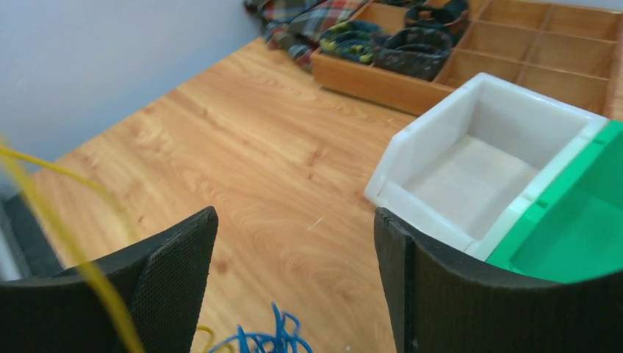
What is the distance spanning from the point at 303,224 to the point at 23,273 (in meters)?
0.318

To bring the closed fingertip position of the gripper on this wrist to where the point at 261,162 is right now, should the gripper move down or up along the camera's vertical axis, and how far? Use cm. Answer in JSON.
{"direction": "up", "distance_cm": 3.5}

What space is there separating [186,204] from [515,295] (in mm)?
376

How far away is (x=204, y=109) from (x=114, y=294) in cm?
46.8

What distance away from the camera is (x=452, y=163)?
360 mm

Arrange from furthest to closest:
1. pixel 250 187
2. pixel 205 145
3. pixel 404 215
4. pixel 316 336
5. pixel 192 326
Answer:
pixel 205 145 → pixel 250 187 → pixel 404 215 → pixel 316 336 → pixel 192 326

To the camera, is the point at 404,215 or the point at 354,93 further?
the point at 354,93

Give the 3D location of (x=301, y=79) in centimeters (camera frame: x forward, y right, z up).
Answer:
(52.2, -1.2, 15.8)

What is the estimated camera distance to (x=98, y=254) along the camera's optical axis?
34.8 centimetres

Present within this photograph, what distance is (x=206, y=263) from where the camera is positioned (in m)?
0.135

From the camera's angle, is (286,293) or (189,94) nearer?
(286,293)

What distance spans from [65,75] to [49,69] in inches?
0.79

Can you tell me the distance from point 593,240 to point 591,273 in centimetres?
3.5

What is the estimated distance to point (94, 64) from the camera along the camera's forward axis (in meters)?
0.492

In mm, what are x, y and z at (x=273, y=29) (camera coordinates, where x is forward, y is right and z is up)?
(595, -66, 275)

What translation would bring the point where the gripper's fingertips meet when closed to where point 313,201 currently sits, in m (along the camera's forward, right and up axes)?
(0.207, 0.011, -0.010)

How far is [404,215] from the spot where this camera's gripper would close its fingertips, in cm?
16.9

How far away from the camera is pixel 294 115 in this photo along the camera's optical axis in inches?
18.20

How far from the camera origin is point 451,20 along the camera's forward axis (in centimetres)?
44.2

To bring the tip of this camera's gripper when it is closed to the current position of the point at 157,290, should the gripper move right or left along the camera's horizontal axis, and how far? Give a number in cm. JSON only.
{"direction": "left", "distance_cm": 3.8}

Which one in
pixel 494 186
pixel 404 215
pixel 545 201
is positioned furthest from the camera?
pixel 494 186

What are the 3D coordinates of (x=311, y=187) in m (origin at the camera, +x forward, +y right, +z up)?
(0.369, 0.004, -0.015)

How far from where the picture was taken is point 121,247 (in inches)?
13.82

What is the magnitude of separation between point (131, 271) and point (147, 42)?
1.868ft

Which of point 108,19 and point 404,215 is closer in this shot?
point 404,215

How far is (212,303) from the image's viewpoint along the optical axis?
294 millimetres

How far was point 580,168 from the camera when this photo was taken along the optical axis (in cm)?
24.2
